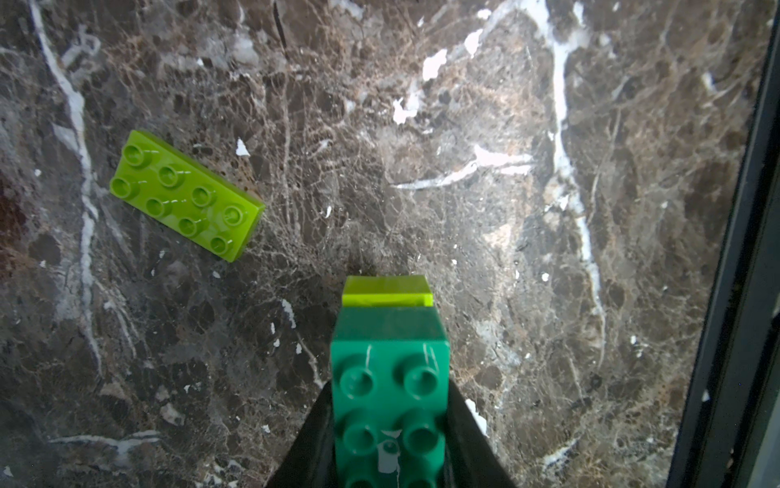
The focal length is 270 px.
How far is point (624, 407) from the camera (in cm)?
17.9
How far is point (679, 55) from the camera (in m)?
0.13
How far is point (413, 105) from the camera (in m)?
0.13
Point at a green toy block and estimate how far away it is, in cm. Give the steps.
Location: (161, 180)
Edge pixels: (167, 225), (202, 165)
Size in the image = √((202 − 167)² + (225 − 165)²) = 69 px
Actual size ≈ 3.3 cm
Depth = focal length × actual size ÷ size in the image = 270 × 3.3 ÷ 69 = 12.9 cm
